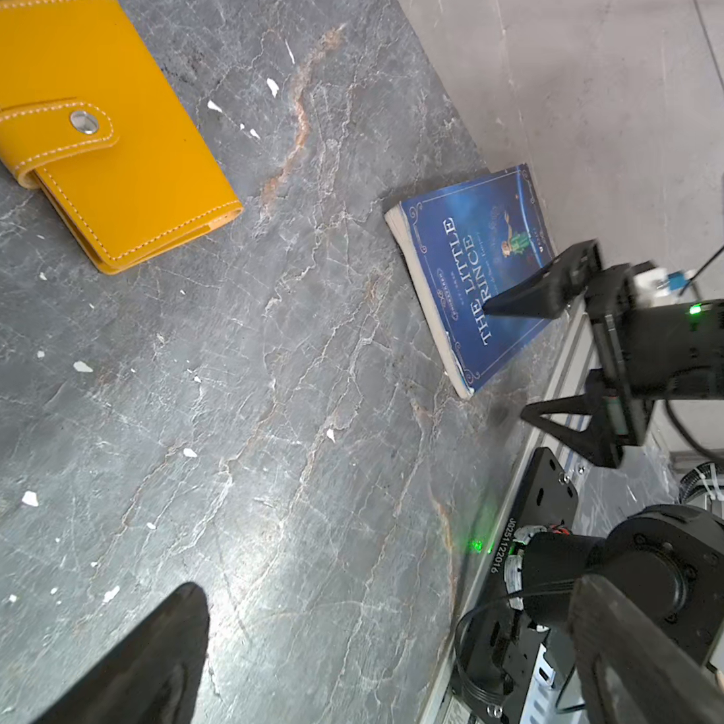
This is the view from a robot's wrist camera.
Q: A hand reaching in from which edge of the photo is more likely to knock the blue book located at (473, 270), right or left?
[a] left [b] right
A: b
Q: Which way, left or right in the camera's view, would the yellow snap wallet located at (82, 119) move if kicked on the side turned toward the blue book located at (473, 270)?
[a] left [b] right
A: a
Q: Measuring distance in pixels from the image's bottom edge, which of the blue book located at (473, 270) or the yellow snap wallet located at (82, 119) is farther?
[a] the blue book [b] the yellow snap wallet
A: b
